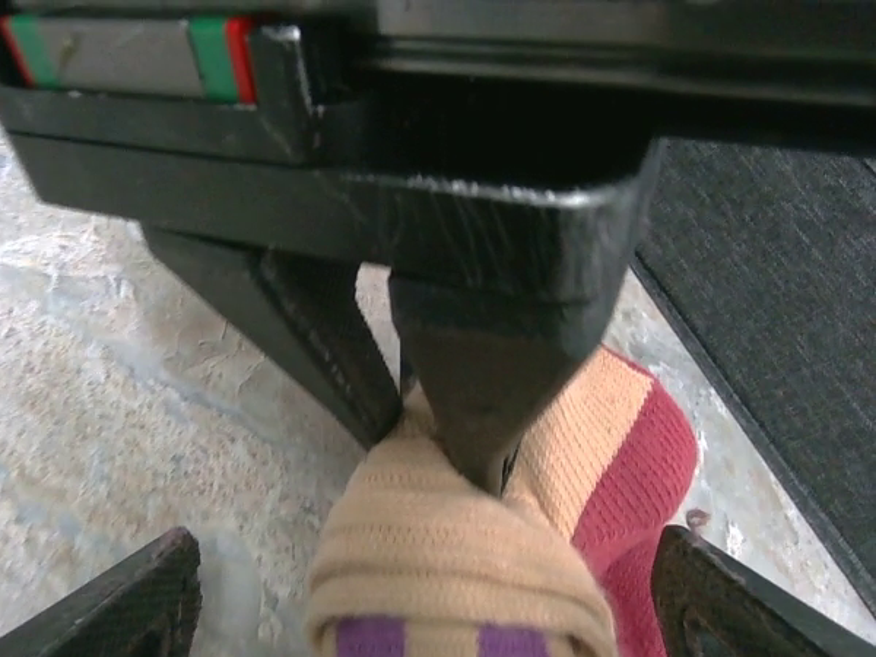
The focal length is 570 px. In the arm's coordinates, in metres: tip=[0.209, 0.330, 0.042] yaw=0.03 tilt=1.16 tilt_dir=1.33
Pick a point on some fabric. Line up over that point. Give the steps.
Fabric: at (453, 592)
Going straight down, the gripper lands at: (426, 560)
Gap right in the image ≈ 0.000 m
Gap up in the image ≈ -0.007 m
Image right, in the arm's axes = (cos(yaw), sin(yaw)) = (cos(0.03), sin(0.03)) = (1.000, 0.030)
Image up, in the arm's axes = (-sin(yaw), cos(yaw)) = (-0.030, 1.000)
Move = gap right × image right + gap up × image up = 0.000 × (1.000, 0.030) + (-0.007) × (-0.030, 1.000) = (0.000, -0.007) m
Goal = tip + move = (0.209, 0.330) + (0.000, -0.007) = (0.209, 0.323) m
Length of the move = √(0.000² + (-0.007)²) = 0.007 m
Lined up to begin with (within 0.02 m)? 0.007 < 0.02, so yes
